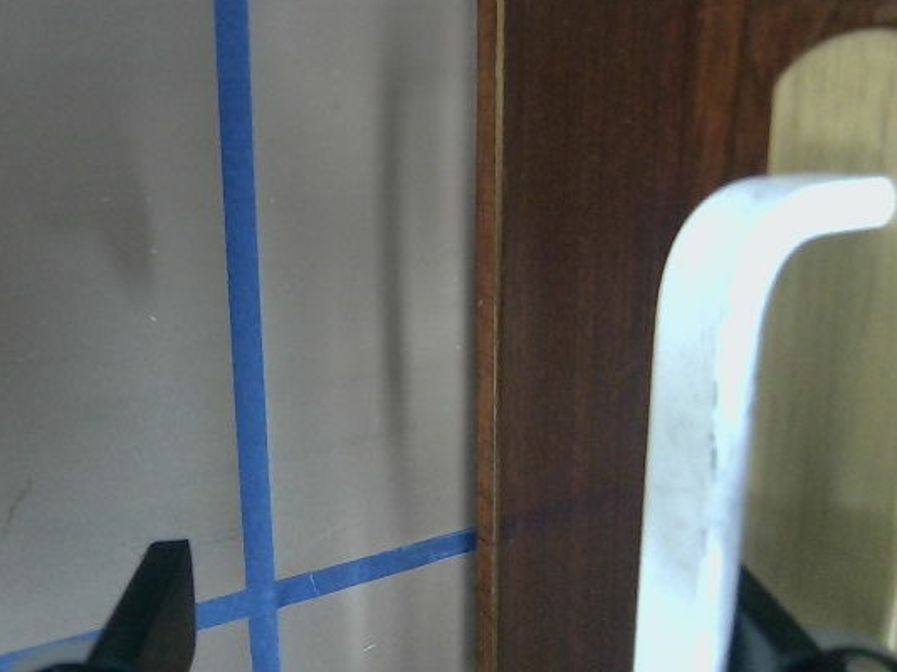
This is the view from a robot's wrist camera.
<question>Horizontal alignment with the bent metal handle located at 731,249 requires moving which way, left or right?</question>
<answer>Right</answer>
